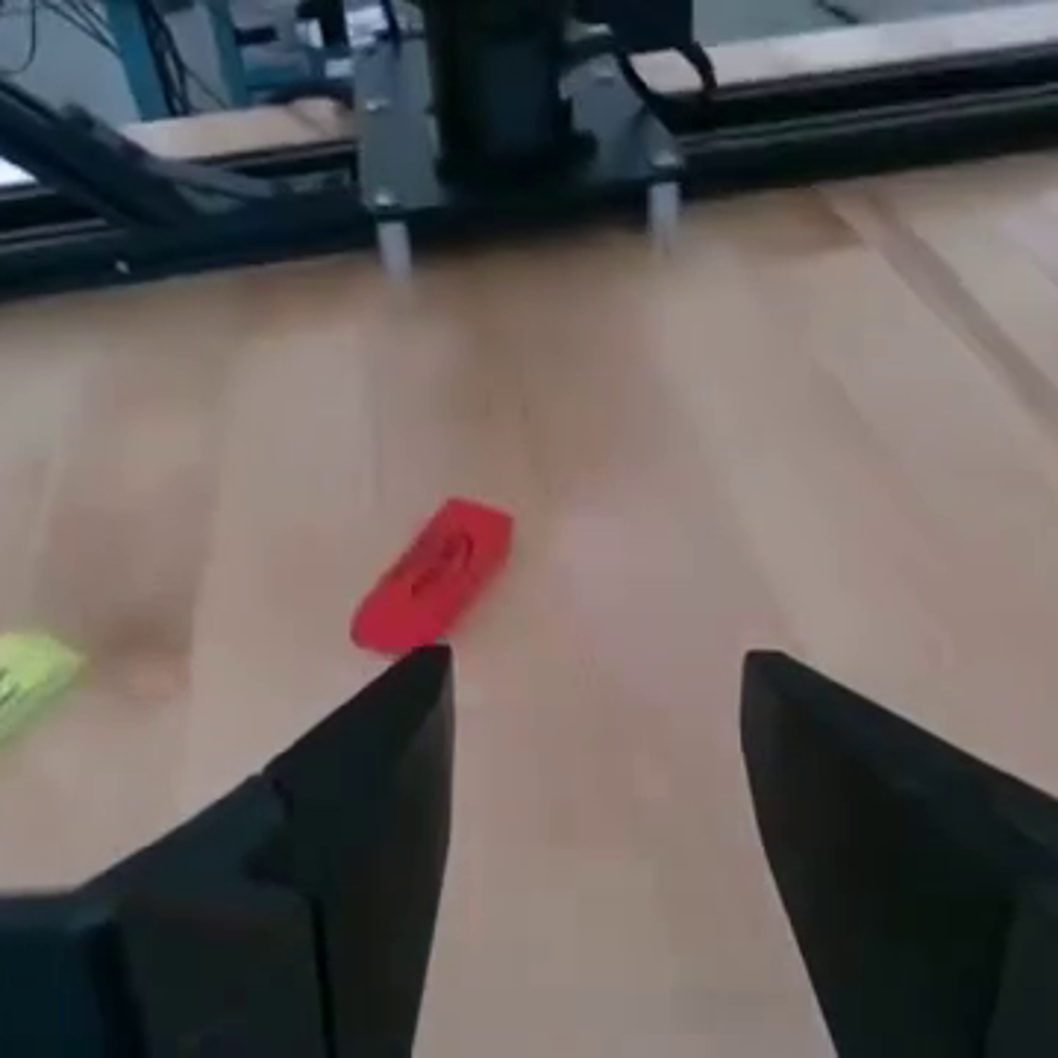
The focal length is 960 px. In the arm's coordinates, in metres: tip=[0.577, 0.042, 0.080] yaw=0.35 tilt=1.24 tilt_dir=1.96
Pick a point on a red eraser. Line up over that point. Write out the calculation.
Red eraser: at (430, 574)
Going straight down, the gripper lands at: (642, 1012)
Error right in the image: about -0.044 m
Error up in the image: about 0.106 m
Image right, in the arm's axes = (cos(yaw), sin(yaw)) = (cos(0.35), sin(0.35)) = (0.939, 0.343)
Image up, in the arm's axes = (-sin(yaw), cos(yaw)) = (-0.343, 0.939)
Move = error right * image right + error up * image up = -0.044 * (0.939, 0.343) + 0.106 * (-0.343, 0.939) = (-0.078, 0.084) m
New position = tip + move = (0.577, 0.042) + (-0.078, 0.084) = (0.499, 0.126) m
Distance to move = sqrt((-0.078)^2 + 0.084^2) = 0.115 m
Already lined up (within 0.02 m)? 0.115 >= 0.02, so no
